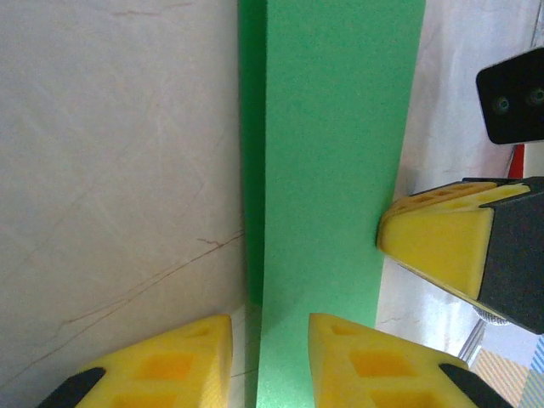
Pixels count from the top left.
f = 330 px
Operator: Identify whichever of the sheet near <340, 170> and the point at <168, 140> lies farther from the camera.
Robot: the sheet near <340, 170>
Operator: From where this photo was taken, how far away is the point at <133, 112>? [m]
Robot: 0.063 m
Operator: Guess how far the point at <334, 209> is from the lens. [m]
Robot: 0.118 m
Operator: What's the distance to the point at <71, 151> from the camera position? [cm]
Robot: 5.7 cm
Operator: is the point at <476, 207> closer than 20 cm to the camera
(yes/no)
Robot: yes
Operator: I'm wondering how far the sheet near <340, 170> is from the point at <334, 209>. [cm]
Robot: 1.4 cm
